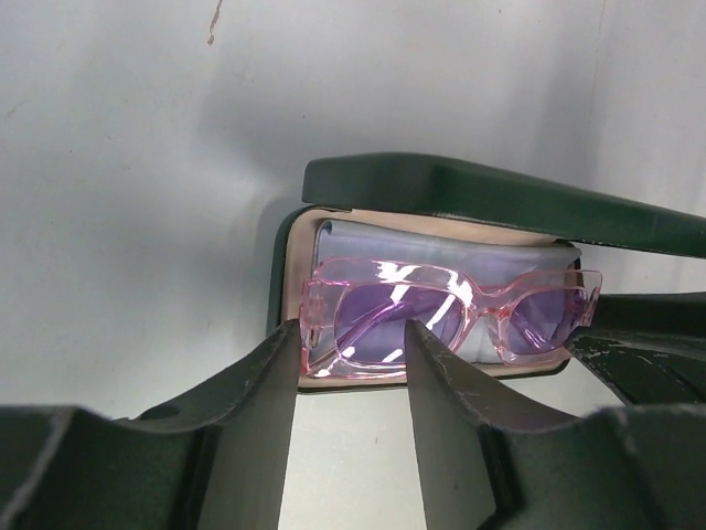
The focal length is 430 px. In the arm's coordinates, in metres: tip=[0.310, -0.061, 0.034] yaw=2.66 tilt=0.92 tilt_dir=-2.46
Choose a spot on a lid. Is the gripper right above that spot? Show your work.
Lid: at (400, 182)
Spot straight below the gripper: (338, 315)
Offset right in the picture ≈ -0.012 m, ignoring height (the point only appears right of the landing spot because of the viewpoint)
Offset up in the picture ≈ 0.040 m
Picture right, in the arm's axes = (cos(yaw), sin(yaw)) = (cos(2.66), sin(2.66)) = (-0.886, 0.463)
Picture up, in the arm's axes = (-sin(yaw), cos(yaw)) = (-0.463, -0.886)
Move = offset right · picture right + offset up · picture up = -0.012 · (-0.886, 0.463) + 0.040 · (-0.463, -0.886) = (-0.008, -0.041) m
Target = tip + move = (0.310, -0.061) + (-0.008, -0.041) = (0.302, -0.102) m
Distance to move = √((-0.008)² + (-0.041)²) = 0.042 m
Lined up (within 0.02 m)? 0.042 ≥ 0.02, so no
